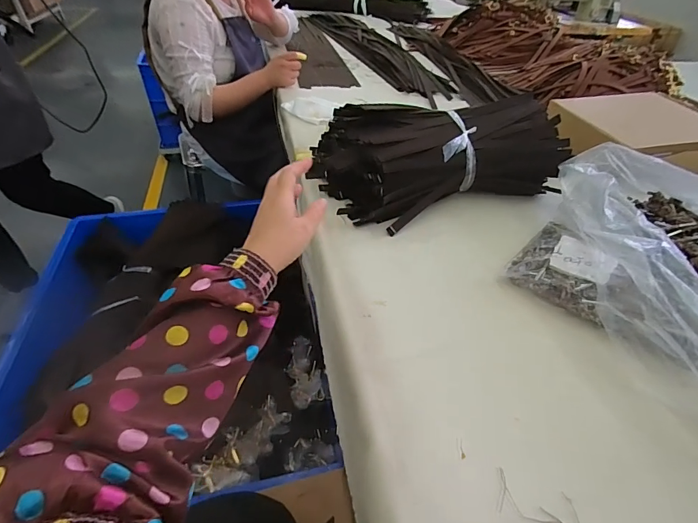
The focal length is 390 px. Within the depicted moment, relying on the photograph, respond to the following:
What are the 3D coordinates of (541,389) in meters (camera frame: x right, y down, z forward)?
(0.220, 0.146, 0.437)

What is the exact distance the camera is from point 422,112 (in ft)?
2.308

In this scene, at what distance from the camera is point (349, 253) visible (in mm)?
588

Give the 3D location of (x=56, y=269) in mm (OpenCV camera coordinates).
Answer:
(-718, 19, 1012)

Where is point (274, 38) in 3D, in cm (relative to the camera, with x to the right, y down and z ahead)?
(-25.6, -78.0, 139.3)

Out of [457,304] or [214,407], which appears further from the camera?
[457,304]

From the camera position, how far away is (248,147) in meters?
1.288

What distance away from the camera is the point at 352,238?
2.014ft

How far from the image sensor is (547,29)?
1465 millimetres

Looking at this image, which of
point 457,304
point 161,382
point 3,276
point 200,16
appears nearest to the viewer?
point 161,382

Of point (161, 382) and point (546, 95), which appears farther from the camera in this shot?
point (546, 95)

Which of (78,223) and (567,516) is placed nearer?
(567,516)

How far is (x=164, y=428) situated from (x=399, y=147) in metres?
0.503

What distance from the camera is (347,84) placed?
1.189 meters

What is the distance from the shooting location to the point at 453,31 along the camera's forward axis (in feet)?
5.187

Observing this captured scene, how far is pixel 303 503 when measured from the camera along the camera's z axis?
0.595 metres

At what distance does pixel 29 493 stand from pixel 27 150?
4.095 ft

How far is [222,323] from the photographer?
35.4 cm

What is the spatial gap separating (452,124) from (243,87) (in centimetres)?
71.1

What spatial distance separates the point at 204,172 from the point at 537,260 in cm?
126.9

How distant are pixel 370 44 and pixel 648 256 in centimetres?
133.7

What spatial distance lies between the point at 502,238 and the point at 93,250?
1069 millimetres

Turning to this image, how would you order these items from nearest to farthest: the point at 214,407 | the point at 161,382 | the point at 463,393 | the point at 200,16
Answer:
the point at 161,382, the point at 214,407, the point at 463,393, the point at 200,16
